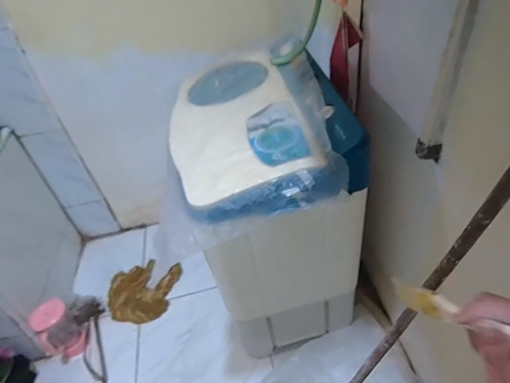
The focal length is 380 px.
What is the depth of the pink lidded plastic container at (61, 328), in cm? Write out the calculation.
Edge pixels: (39, 305), (77, 355)
Physical span ≈ 23.3 cm
Span in the image = √((77 - 39)² + (355 - 305)²) = 63 px
Depth = focal length · physical span / span in the image = 380 · 23.3 / 63 = 140.5 cm
